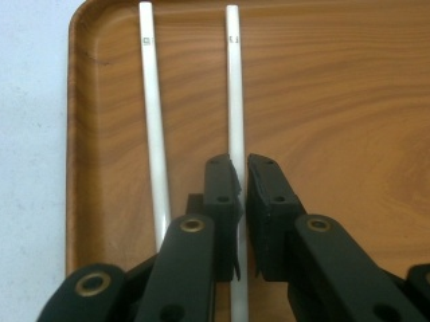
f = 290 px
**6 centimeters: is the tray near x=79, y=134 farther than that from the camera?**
Yep.

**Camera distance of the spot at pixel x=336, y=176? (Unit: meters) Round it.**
0.13 meters.

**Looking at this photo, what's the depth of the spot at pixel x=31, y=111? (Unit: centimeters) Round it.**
13 centimeters.

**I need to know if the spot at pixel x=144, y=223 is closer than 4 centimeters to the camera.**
Nope.

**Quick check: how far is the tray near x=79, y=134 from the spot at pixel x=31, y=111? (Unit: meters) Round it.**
0.03 meters.

